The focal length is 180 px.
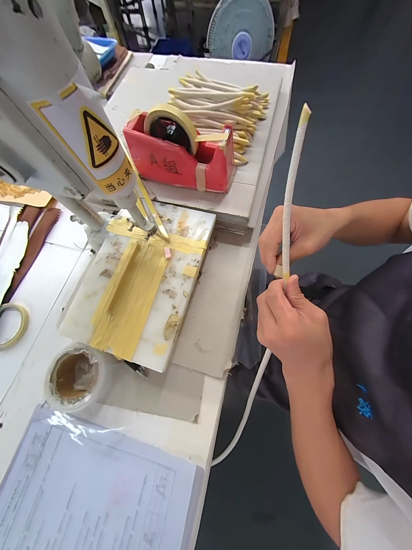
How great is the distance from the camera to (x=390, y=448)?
0.580 feet

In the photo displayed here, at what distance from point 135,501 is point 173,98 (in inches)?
29.57

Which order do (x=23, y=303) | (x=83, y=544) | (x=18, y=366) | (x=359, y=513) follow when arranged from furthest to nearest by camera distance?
(x=23, y=303), (x=18, y=366), (x=83, y=544), (x=359, y=513)

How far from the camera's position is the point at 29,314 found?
38.4 centimetres

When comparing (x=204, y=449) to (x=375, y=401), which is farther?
(x=204, y=449)

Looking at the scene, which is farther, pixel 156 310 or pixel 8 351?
pixel 8 351

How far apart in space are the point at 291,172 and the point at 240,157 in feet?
0.713

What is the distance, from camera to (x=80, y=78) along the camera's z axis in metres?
0.131

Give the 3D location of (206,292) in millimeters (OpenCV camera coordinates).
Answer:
(2, 35, 375)

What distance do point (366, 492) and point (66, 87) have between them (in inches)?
19.18

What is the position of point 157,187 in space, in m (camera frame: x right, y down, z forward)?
(-0.105, -0.189, 0.392)

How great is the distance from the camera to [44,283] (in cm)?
40.5

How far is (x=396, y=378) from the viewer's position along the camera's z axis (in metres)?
0.190

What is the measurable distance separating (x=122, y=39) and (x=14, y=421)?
7.311 ft

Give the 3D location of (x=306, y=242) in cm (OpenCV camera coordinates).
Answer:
(13.7, -4.4, 24.8)

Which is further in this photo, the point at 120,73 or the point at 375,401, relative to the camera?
the point at 120,73

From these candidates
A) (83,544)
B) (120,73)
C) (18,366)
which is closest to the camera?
(83,544)

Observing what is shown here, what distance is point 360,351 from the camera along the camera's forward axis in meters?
0.237

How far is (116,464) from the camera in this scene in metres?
0.293

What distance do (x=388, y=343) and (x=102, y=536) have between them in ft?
1.575

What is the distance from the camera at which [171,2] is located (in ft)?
5.230

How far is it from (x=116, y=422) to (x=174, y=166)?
18.50 inches

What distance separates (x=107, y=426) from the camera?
31.1cm
